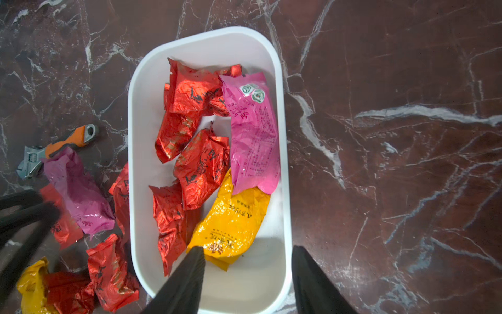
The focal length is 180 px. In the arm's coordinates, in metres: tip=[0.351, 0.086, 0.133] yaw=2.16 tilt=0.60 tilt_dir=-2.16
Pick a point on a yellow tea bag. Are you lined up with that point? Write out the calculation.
Yellow tea bag: at (225, 232)
Going straight down, the gripper lands at: (272, 209)
Error right in the picture ≈ -0.048 m
Error up in the picture ≈ -0.021 m
Picture right, in the arm's axes = (cos(yaw), sin(yaw)) = (cos(2.16), sin(2.16)) = (-0.556, 0.831)
Picture up, in the arm's axes = (-sin(yaw), cos(yaw)) = (-0.831, -0.556)
Move = error right · picture right + error up · picture up = -0.048 · (-0.556, 0.831) + (-0.021) · (-0.831, -0.556) = (0.044, -0.028) m
Goal = tip + move = (0.351, 0.086) + (0.044, -0.028) = (0.395, 0.058) m
Distance to move = √(0.044² + (-0.028)²) = 0.052 m
Lined up (within 0.02 m)? 0.052 ≥ 0.02, so no
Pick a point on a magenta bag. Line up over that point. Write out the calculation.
Magenta bag: at (87, 206)
Going straight down, the gripper lands at: (272, 209)
Error right in the picture ≈ -0.254 m
Error up in the picture ≈ -0.007 m
Picture right, in the arm's axes = (cos(yaw), sin(yaw)) = (cos(2.16), sin(2.16)) = (-0.556, 0.831)
Picture up, in the arm's axes = (-sin(yaw), cos(yaw)) = (-0.831, -0.556)
Move = error right · picture right + error up · picture up = -0.254 · (-0.556, 0.831) + (-0.007) · (-0.831, -0.556) = (0.147, -0.207) m
Goal = tip + move = (0.351, 0.086) + (0.147, -0.207) = (0.498, -0.121) m
Distance to move = √(0.147² + (-0.207)²) = 0.254 m
Lined up to begin with (within 0.02 m)? 0.254 ≥ 0.02, so no
